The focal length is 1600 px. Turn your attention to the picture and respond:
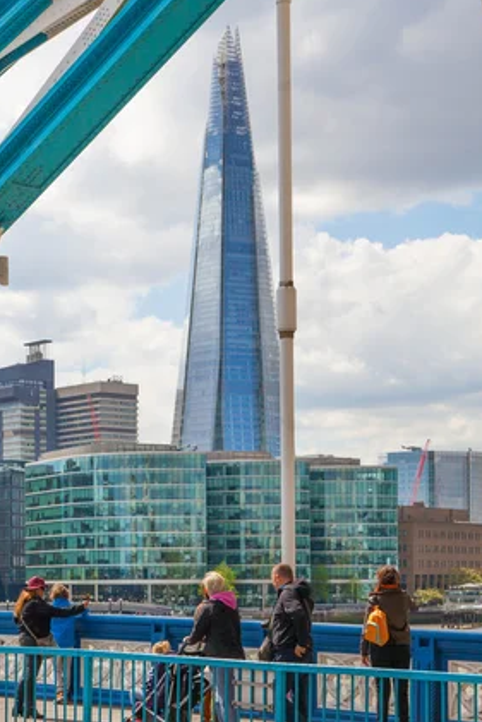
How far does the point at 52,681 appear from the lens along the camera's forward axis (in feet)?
39.7

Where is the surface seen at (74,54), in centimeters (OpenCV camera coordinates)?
(-204, -377, 1951)

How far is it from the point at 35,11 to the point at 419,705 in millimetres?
11712

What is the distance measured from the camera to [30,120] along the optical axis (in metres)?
20.0

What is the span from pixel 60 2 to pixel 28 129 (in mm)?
1842

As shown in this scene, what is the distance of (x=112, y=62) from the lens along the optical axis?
18.9 metres

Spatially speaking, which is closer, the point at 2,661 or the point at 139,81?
the point at 2,661

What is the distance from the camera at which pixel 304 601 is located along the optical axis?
12.1 m

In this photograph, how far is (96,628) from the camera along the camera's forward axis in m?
16.0

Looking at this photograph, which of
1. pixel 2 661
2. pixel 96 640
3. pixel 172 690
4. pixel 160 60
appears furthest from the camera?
pixel 160 60

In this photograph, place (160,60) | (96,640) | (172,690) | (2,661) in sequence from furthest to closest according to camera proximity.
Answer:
(160,60), (96,640), (2,661), (172,690)

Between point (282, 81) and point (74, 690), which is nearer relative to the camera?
point (74, 690)

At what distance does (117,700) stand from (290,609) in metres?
1.56

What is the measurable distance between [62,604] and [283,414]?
10.7 feet

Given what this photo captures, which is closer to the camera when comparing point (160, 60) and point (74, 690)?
point (74, 690)

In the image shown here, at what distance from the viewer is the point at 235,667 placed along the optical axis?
981cm

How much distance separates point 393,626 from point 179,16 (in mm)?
8865

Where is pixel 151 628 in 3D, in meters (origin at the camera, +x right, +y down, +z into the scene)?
(-0.85, 2.56, 15.36)

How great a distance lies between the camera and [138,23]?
1876cm

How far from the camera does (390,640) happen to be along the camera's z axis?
12328 millimetres

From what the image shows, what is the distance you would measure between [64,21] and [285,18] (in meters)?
6.82

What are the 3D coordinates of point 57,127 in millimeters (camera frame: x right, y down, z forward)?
(-2275, -2890, 19711)

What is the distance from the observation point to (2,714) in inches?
507
